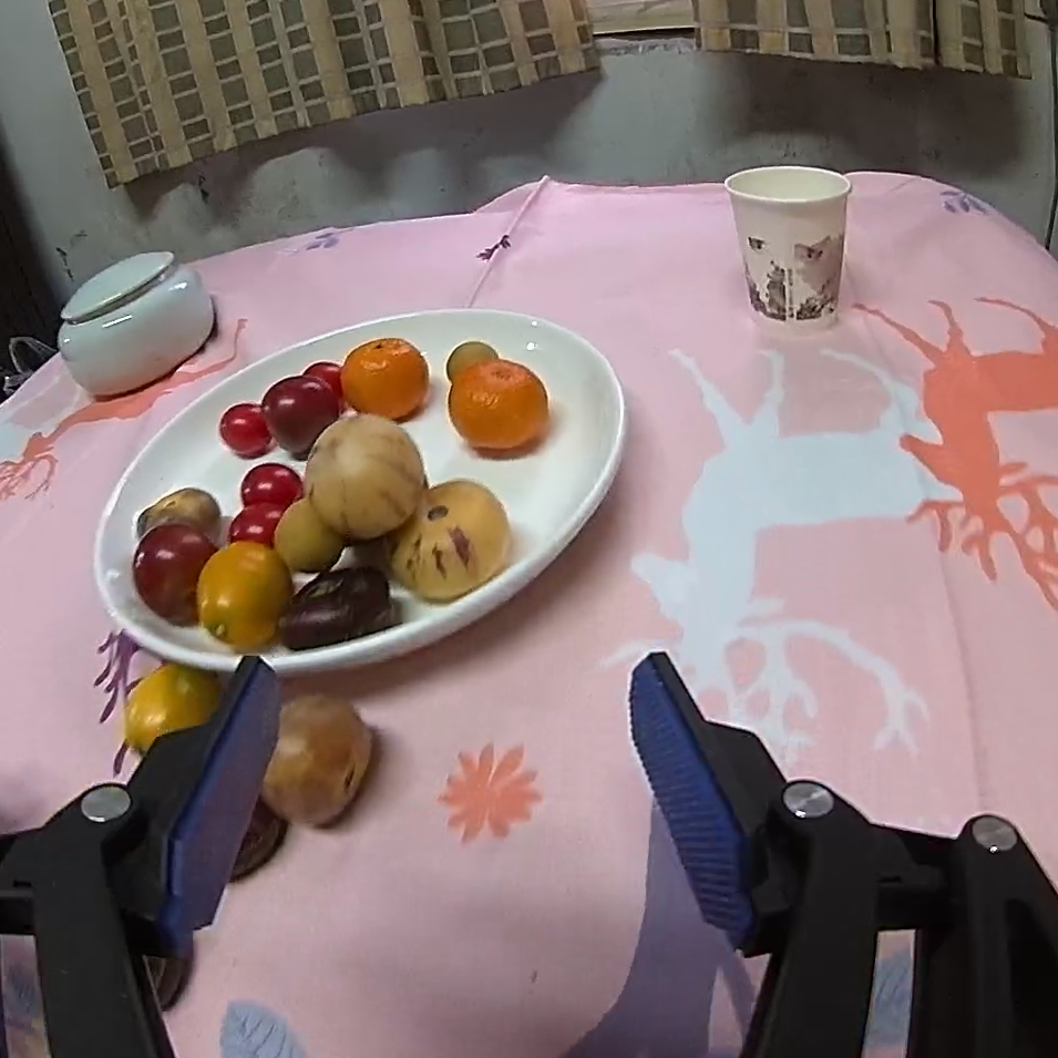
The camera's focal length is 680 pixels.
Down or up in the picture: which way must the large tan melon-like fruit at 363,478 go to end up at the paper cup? Up
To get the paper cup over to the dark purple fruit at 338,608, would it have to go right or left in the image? Left
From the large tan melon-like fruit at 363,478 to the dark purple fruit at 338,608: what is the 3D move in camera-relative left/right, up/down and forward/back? 0.4 inches to the left; 1.7 inches down; 0.1 inches forward
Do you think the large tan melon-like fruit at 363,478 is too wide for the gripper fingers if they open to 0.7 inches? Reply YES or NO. YES
